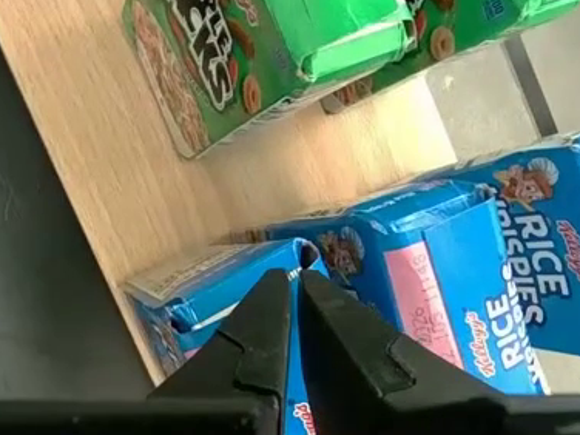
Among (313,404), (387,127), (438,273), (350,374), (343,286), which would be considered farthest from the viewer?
(387,127)

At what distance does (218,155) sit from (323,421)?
16.8cm

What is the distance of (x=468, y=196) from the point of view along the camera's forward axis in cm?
13.9

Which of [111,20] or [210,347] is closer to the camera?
[210,347]

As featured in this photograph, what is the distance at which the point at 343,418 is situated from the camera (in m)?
0.074

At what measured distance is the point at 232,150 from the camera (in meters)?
0.238

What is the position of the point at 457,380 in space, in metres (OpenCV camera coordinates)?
(0.021, 0.020, 0.064)

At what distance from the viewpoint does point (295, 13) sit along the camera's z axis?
4.68 inches

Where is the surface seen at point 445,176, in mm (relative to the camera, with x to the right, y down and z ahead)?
(62, -16, 206)

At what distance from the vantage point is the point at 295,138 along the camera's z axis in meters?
0.251

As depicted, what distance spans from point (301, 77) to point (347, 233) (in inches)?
1.74

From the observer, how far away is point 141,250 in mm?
220

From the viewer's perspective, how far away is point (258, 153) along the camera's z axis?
0.798 ft

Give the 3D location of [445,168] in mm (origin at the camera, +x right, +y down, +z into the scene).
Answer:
(64, -20, 215)

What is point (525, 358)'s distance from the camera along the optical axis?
0.136m

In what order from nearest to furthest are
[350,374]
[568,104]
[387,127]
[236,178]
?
[350,374] < [236,178] < [387,127] < [568,104]

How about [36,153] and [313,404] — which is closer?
[313,404]

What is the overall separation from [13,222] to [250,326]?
0.678 feet

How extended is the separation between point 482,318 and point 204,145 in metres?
0.118

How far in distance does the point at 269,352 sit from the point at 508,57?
160.9 centimetres

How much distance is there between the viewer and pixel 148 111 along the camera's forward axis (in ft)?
0.737

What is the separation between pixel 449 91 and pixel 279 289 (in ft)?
4.607

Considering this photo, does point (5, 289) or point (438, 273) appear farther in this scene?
point (5, 289)
